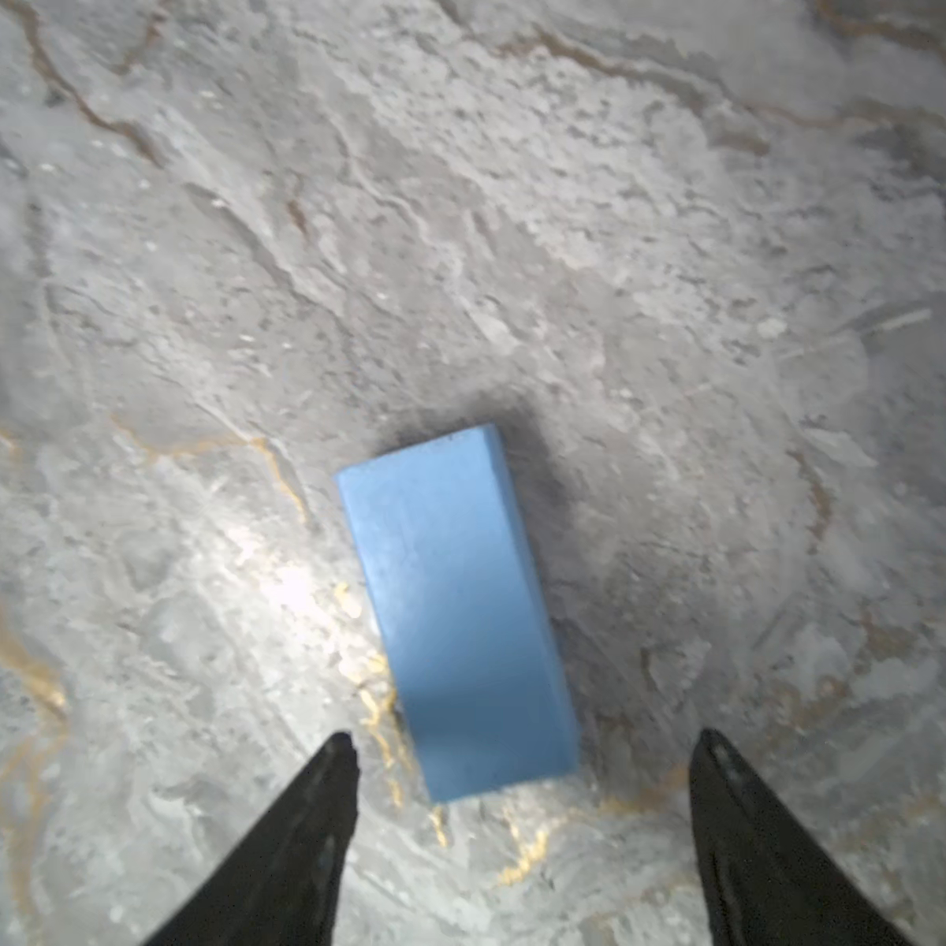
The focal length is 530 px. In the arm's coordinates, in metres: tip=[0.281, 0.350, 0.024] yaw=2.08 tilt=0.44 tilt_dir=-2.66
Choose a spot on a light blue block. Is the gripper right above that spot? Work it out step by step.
Light blue block: at (459, 606)
Where the gripper would land: (531, 764)
Error right in the picture ≈ -0.013 m
Error up in the picture ≈ 0.027 m
Picture right, in the arm's axes = (cos(yaw), sin(yaw)) = (cos(2.08), sin(2.08)) = (-0.487, 0.873)
Picture up, in the arm's axes = (-sin(yaw), cos(yaw)) = (-0.873, -0.487)
Move = error right × picture right + error up × picture up = -0.013 × (-0.487, 0.873) + 0.027 × (-0.873, -0.487) = (-0.017, -0.024) m
Goal = tip + move = (0.281, 0.350) + (-0.017, -0.024) = (0.264, 0.326) m
Length of the move = √((-0.017)² + (-0.024)²) = 0.029 m
Lined up (within 0.02 m)? 0.029 ≥ 0.02, so no
